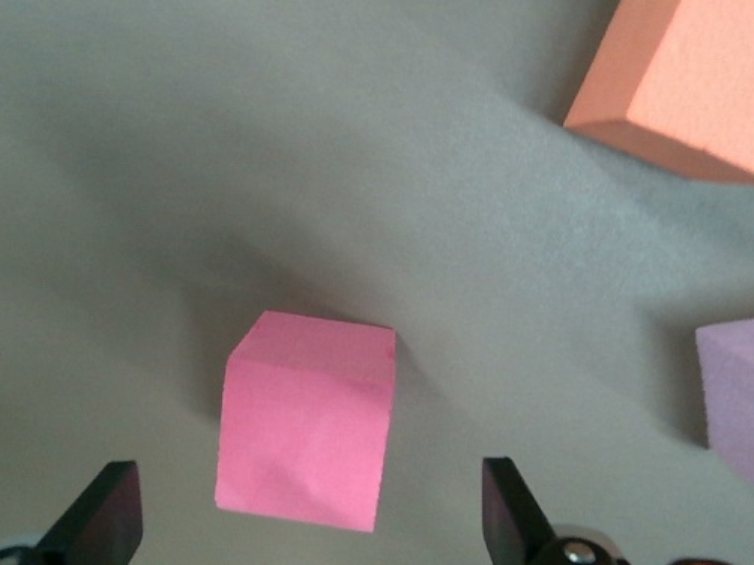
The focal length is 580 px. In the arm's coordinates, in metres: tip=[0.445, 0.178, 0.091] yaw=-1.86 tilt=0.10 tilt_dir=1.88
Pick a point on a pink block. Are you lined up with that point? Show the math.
Pink block: pixel (308, 386)
Going straight down, the gripper lands at: (324, 419)
Gap right in the image ≈ -0.005 m
Gap up in the image ≈ 0.011 m
Image right, in the arm's axes = (cos(yaw), sin(yaw)) = (cos(-1.86), sin(-1.86)) = (-0.285, -0.958)
Image up, in the arm's axes = (-sin(yaw), cos(yaw)) = (0.958, -0.285)
Move = gap right × image right + gap up × image up = -0.005 × (-0.285, -0.958) + 0.011 × (0.958, -0.285) = (0.012, 0.002) m
Goal = tip + move = (0.445, 0.178) + (0.012, 0.002) = (0.457, 0.180) m
Length of the move = √(0.012² + 0.002²) = 0.012 m
Lined up (within 0.02 m)? 0.012 < 0.02, so yes
